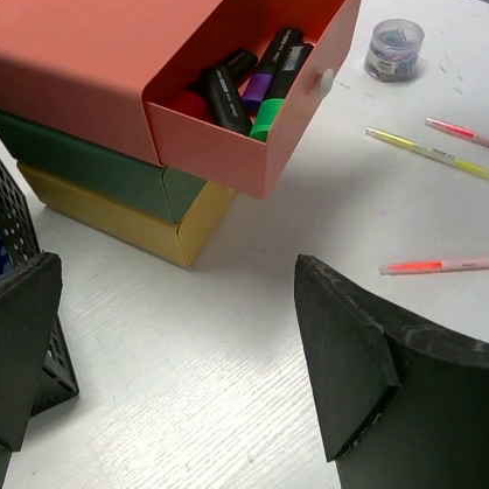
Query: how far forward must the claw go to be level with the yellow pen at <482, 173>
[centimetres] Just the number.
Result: 25.1
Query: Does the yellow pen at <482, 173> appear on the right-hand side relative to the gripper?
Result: Yes.
